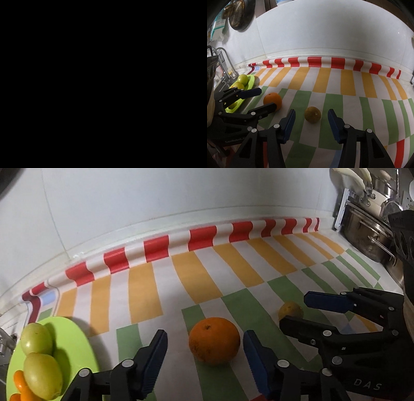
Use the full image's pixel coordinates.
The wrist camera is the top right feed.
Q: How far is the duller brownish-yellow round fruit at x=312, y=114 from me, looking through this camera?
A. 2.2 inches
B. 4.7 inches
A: B.
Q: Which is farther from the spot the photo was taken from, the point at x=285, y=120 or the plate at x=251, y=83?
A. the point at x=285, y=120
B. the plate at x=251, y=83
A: B.
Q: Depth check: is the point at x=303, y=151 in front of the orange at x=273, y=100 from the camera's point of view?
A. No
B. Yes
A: B.
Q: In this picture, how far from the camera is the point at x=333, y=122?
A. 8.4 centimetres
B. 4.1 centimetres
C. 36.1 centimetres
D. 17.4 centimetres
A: A.
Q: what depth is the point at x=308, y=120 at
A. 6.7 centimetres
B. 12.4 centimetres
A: B.
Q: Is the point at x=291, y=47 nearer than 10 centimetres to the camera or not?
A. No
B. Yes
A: A.
